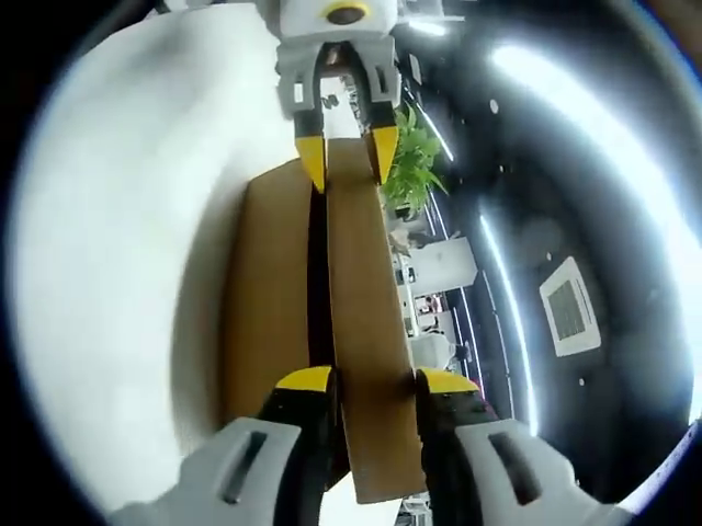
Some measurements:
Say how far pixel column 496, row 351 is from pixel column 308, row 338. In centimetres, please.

Approximately 534.3cm.

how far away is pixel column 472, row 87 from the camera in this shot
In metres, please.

Approximately 2.376m.

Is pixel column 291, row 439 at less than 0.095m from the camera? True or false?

True.

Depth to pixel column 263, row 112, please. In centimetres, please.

Approximately 26.5cm.

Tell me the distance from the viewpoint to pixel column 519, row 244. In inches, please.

Approximately 109.3in.

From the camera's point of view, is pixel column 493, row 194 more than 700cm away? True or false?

False.

